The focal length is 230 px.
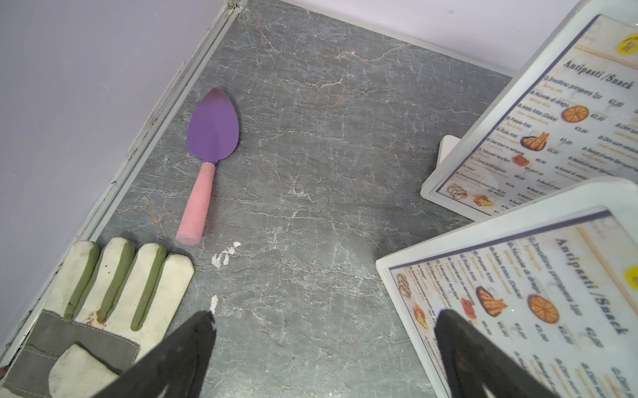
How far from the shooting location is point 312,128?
34.7 cm

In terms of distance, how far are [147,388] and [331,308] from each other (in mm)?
236

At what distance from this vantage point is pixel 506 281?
155 mm

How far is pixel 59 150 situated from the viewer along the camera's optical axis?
276 mm

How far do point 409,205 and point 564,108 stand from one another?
0.565 ft

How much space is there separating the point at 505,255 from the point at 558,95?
0.144m

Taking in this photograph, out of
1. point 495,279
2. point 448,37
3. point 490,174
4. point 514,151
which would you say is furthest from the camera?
point 448,37

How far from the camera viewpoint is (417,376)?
26.2 cm

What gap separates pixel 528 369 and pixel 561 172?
180mm

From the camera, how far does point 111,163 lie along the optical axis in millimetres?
330

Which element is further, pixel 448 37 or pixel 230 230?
pixel 448 37

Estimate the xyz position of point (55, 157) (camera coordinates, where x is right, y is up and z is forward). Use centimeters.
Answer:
(-31.5, 4.7, 27.4)

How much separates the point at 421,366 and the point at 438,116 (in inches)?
12.97

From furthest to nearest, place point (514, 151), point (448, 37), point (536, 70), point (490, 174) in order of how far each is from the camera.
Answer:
point (448, 37) > point (490, 174) > point (514, 151) > point (536, 70)

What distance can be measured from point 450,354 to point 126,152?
0.443 meters

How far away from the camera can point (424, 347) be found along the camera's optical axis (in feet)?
0.833

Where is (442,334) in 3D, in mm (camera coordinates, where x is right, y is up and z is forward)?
(49, -51, 92)

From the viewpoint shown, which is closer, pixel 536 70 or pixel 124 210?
pixel 536 70

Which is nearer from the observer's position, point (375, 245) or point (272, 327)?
point (272, 327)

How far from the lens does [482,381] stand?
7.0 centimetres

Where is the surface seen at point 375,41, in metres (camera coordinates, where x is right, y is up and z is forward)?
(0.100, 0.264, 0.405)

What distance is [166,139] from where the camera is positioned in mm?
330

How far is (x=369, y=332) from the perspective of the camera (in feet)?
0.894
